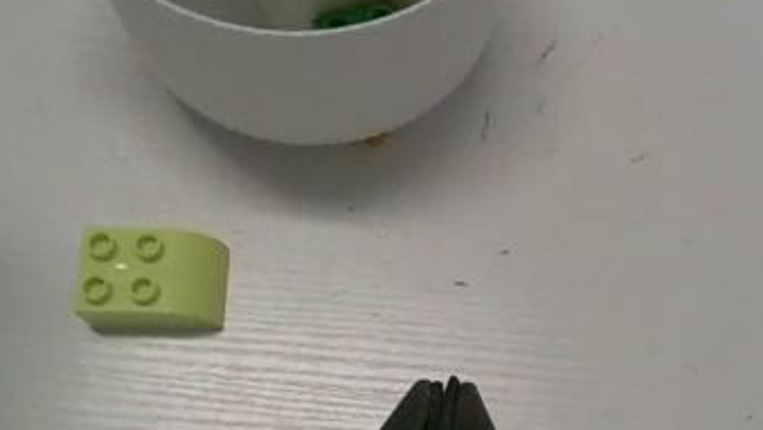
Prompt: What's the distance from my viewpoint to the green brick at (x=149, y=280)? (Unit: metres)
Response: Estimated at 0.303 metres.

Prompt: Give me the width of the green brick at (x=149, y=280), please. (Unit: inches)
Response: 2.0 inches, roughly.

